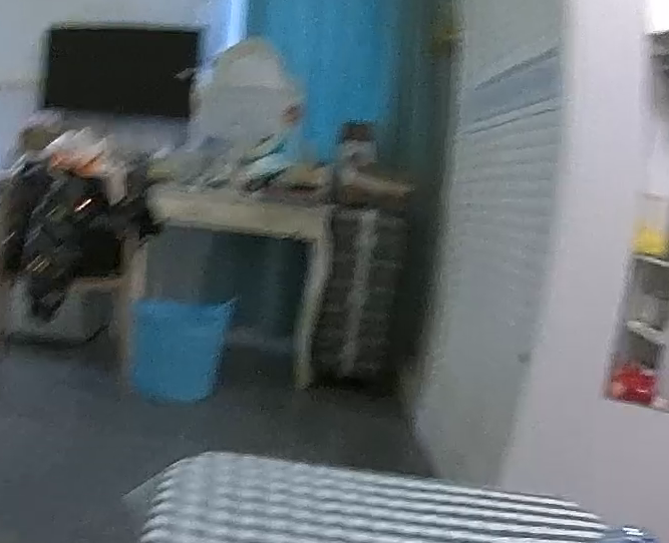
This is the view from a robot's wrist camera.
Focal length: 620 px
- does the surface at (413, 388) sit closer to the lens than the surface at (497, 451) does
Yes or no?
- No
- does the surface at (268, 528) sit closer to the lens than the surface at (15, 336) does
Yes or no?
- Yes
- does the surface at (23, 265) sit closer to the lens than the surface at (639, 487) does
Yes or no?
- No
